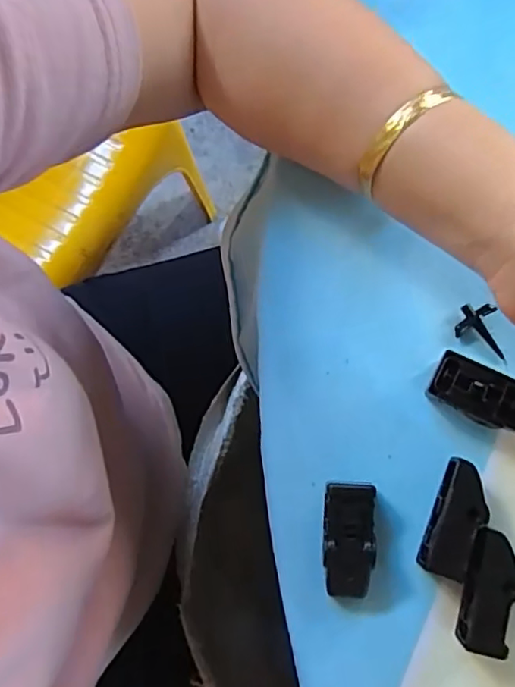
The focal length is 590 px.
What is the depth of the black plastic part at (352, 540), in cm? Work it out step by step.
Endpoints: (350, 483), (349, 598)
Real size ≈ 5.0 cm
Size in the image = √((350 - 349)² + (598 - 483)²) = 115 px
Distance from the camera = focal length × real size / size in the image = 590 × 5.0 / 115 = 25.7 cm
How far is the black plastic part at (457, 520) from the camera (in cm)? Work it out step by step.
Endpoints: (473, 464), (435, 574)
Real size ≈ 5.1 cm
Size in the image = √((473 - 435)² + (574 - 464)²) = 116 px
Distance from the camera = focal length × real size / size in the image = 590 × 5.1 / 116 = 25.9 cm
